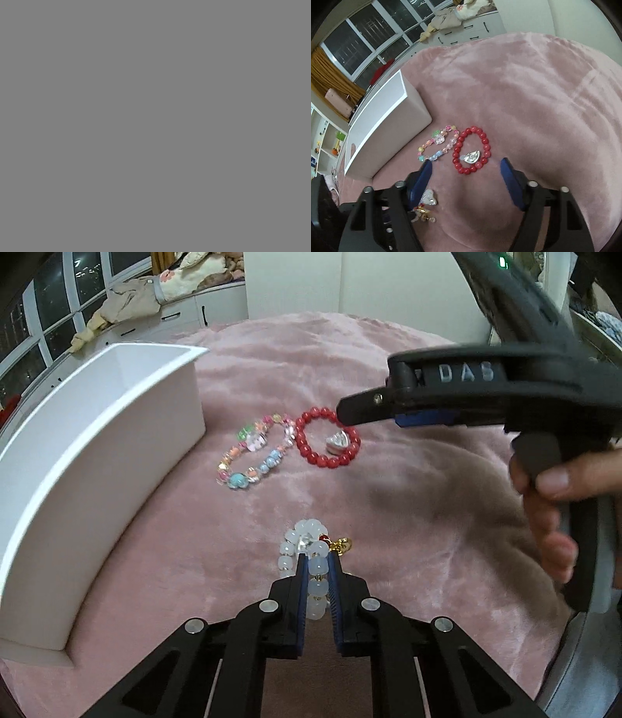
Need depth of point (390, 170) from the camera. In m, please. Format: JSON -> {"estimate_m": 0.234}
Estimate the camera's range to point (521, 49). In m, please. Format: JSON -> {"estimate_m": 0.204}
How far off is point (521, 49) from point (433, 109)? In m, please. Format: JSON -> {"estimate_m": 0.249}
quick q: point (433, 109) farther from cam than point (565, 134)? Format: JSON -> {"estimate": true}
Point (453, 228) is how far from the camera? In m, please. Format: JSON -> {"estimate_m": 0.120}
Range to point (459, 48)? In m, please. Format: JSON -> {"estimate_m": 0.408}
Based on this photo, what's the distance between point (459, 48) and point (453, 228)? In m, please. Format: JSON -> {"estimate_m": 0.547}
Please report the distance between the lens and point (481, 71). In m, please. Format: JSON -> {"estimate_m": 0.231}
